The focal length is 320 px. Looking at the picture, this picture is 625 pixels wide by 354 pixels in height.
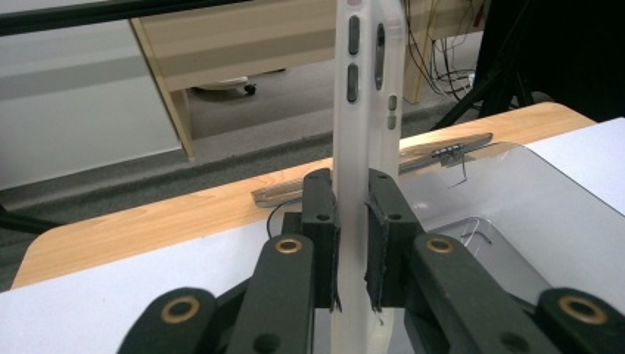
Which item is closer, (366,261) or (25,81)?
(366,261)

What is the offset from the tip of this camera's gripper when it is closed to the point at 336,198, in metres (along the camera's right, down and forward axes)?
(-0.003, -0.001, -0.020)

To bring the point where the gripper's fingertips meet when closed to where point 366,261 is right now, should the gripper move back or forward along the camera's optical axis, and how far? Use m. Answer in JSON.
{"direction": "back", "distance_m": 0.019}

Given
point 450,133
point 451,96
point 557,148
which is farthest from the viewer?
point 451,96

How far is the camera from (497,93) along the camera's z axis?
4.302ft

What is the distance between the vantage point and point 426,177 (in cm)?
28.2

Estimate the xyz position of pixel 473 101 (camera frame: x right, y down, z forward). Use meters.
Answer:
(0.671, -0.320, 1.334)

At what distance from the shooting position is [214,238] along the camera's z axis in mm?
342

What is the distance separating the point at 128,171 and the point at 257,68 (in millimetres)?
726

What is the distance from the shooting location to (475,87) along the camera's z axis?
1328 millimetres

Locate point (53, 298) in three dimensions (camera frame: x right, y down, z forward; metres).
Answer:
(-0.245, 0.114, 0.299)

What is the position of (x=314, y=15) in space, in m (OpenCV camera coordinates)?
(0.003, -0.633, 1.248)

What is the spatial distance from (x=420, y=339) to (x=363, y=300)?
1.14 inches

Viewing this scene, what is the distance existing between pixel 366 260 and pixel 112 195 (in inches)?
58.43

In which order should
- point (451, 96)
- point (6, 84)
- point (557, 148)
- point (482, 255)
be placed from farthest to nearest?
point (451, 96), point (6, 84), point (557, 148), point (482, 255)

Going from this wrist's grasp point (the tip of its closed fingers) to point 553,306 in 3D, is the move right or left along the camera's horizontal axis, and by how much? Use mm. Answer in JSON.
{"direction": "right", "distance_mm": 32}

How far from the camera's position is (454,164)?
27.9 cm

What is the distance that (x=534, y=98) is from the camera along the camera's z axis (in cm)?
135.5

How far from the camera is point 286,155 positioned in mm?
1438

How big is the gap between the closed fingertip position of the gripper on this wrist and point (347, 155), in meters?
0.028

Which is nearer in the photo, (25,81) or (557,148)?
(557,148)

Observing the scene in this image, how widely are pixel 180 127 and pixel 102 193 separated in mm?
423

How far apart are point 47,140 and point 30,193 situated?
27.5 cm

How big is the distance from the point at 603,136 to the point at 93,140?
1.528 meters

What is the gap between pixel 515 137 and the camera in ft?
1.525

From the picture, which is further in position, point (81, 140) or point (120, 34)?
point (81, 140)

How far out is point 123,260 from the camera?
1.072 ft
